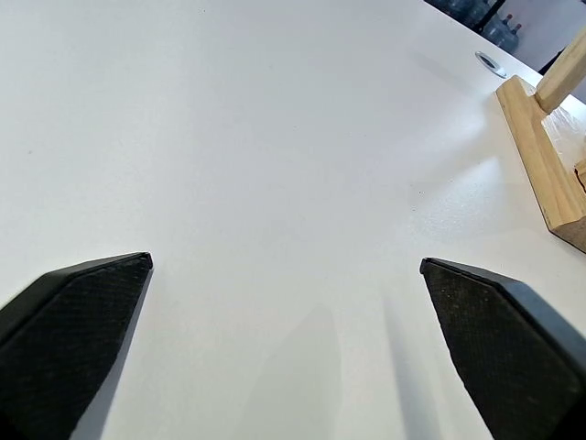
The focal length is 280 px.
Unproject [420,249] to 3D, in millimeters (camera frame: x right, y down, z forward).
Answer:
(75, 6, 162)

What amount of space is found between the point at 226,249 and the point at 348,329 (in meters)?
0.062

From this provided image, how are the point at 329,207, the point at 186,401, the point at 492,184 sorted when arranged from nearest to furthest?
the point at 186,401 → the point at 329,207 → the point at 492,184

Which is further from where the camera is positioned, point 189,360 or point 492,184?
point 492,184

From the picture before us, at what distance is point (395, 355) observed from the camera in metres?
0.122

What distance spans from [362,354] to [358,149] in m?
0.130

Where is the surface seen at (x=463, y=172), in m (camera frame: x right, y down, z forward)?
(0.137, -0.054, 0.223)

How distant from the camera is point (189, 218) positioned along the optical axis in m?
0.119

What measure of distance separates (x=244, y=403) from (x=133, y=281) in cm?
5.3

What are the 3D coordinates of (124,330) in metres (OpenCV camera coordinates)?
(-0.052, 0.028, 0.087)

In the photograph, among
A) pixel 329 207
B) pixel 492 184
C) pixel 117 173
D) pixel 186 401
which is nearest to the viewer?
pixel 186 401

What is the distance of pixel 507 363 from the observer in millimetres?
61

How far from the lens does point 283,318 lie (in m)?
0.112

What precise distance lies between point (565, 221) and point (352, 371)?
231 mm

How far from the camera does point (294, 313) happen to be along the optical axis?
0.114 metres

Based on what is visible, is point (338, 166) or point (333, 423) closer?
point (333, 423)

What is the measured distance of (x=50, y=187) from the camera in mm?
106

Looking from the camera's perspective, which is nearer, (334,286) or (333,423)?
(333,423)

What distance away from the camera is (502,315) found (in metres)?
0.063

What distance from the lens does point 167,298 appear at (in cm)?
10.1

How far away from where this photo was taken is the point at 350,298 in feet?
0.419

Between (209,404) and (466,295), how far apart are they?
84 mm
